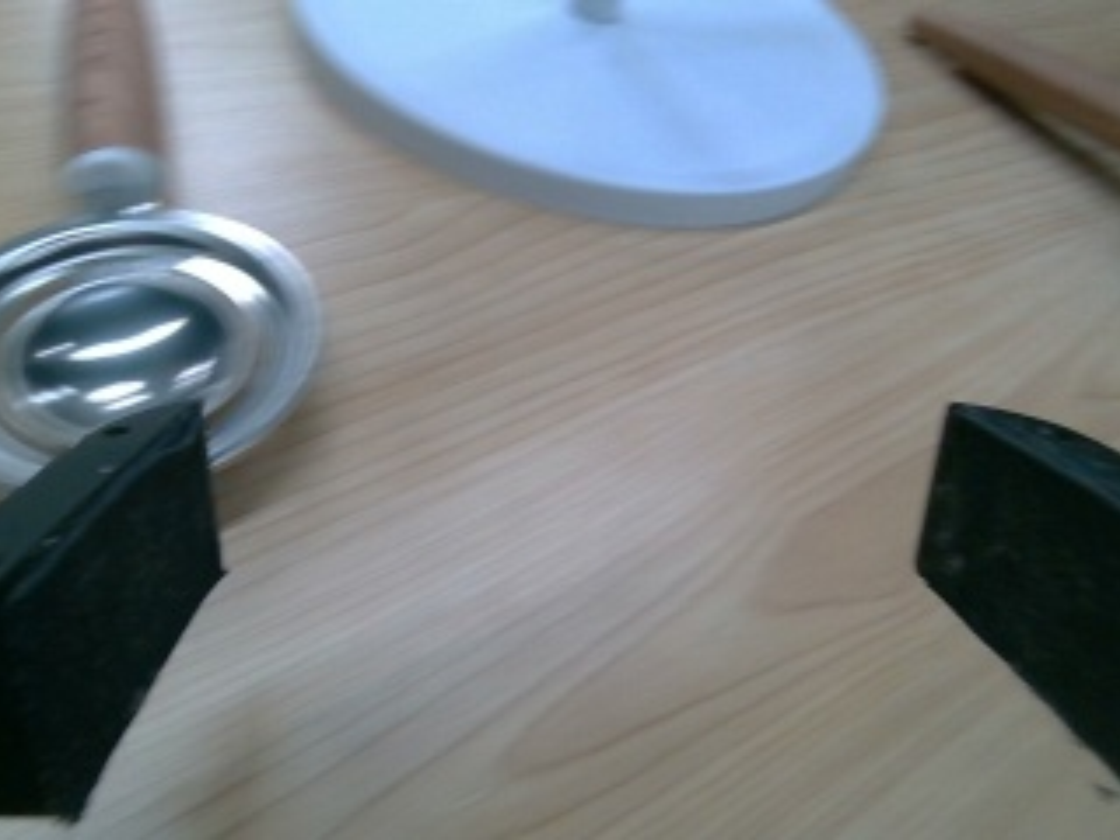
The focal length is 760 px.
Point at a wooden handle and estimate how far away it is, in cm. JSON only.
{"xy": [1037, 78], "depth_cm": 28.1}
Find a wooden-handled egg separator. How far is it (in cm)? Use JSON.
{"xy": [141, 306], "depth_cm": 15.4}
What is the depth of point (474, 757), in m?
0.124
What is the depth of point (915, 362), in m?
0.200
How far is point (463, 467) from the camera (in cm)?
15.8
